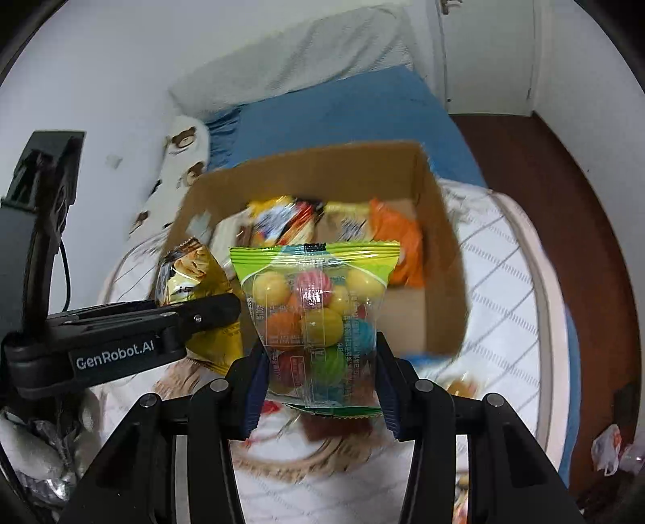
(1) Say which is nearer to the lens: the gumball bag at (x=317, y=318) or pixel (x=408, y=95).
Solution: The closer one is the gumball bag at (x=317, y=318).
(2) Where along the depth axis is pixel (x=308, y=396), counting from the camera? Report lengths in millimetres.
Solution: The camera is 114 mm from pixel (x=308, y=396).
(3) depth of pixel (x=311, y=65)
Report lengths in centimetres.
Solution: About 111.3 cm.
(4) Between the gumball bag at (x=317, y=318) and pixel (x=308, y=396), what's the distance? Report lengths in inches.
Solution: That's roughly 1.7 in.
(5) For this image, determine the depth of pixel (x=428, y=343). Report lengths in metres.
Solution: Around 0.270 m.
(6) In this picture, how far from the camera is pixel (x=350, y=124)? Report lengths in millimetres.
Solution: Roughly 1004 mm.
